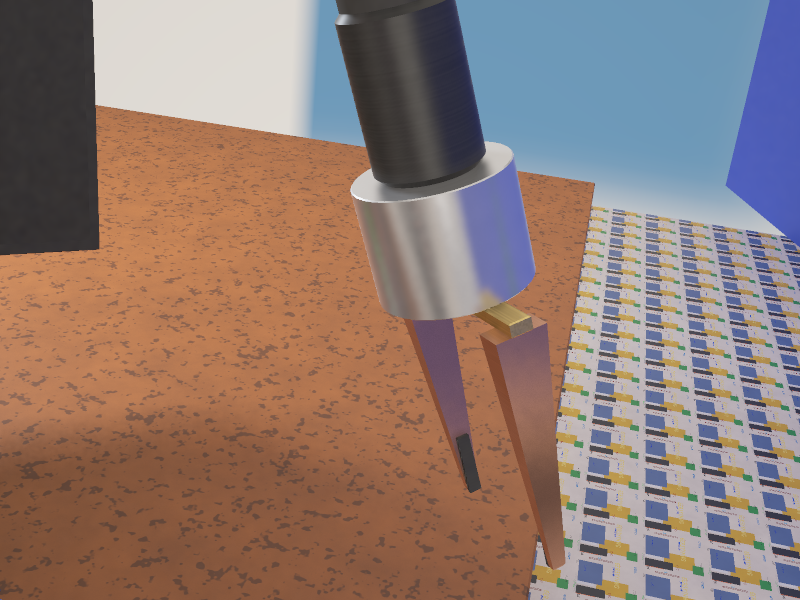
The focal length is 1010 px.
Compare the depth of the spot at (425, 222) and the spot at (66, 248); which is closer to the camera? Should be the spot at (425, 222).
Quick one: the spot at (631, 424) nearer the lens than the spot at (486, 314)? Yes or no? no
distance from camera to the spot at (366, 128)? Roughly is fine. It's about 37 centimetres away.
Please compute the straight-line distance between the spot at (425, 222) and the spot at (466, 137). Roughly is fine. About 3 centimetres.
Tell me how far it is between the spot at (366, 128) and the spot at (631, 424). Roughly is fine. Roughly 267 centimetres in a straight line.
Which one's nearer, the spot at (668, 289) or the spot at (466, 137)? It's the spot at (466, 137).
